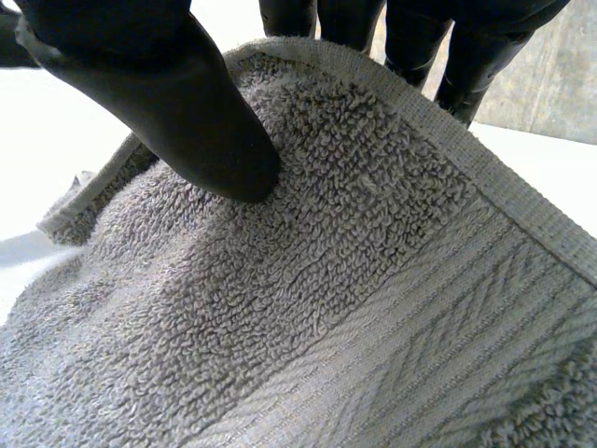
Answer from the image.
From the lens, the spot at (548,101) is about 56.5 cm away.
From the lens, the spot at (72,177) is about 45.5 cm away.
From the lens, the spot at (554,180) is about 44.2 cm away.
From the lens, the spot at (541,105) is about 57.5 cm away.
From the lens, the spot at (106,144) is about 52.7 cm away.
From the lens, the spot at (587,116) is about 53.6 cm away.
